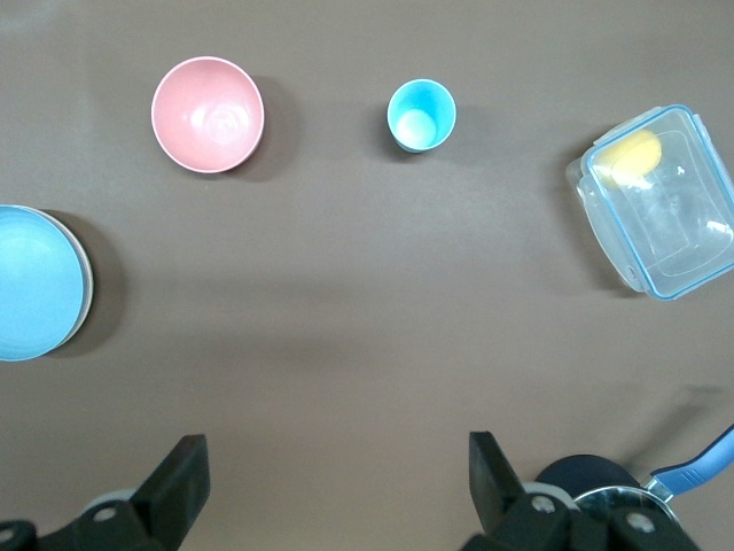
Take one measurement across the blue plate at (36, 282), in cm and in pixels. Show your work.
True span ≈ 17.8 cm
Edges: (47, 214), (47, 352)
Span in pixels = 352 - 214 = 138 px
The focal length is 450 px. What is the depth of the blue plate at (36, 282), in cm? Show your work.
Depth = focal length × true span / span in pixels = 450 × 17.8 / 138 = 58.0 cm
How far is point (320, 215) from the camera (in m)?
0.58
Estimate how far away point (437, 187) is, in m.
0.57
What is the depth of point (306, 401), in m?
0.60
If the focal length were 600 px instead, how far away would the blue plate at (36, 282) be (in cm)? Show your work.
Depth = focal length × true span / span in pixels = 600 × 17.8 / 138 = 77.4 cm
